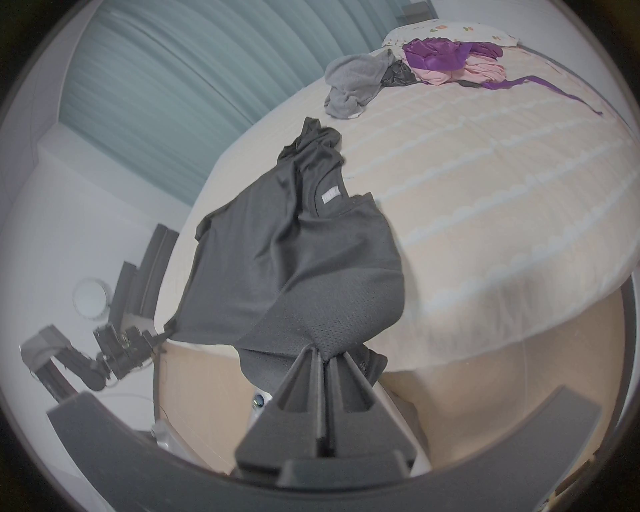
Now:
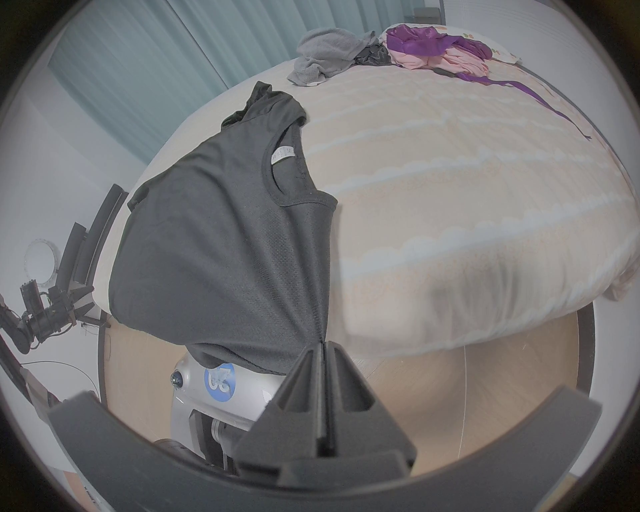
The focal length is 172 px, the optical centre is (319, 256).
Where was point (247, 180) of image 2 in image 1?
[339, 226]
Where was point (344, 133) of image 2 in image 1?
[412, 173]
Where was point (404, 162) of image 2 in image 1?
[472, 200]
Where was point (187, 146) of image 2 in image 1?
[238, 187]
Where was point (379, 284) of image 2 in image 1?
[473, 305]
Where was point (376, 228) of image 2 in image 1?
[465, 263]
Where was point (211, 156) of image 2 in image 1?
[281, 200]
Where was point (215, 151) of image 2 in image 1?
[283, 195]
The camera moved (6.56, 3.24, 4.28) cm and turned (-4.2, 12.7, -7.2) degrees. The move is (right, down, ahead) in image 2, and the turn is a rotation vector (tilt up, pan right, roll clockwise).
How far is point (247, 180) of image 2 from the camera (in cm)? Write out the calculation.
Match in image 1: (339, 226)
Lens distortion: too large to triangulate
Depth ~ 18.3 cm
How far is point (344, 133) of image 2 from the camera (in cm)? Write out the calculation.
Match in image 1: (412, 173)
Lens distortion: too large to triangulate
Depth ~ 18.1 cm
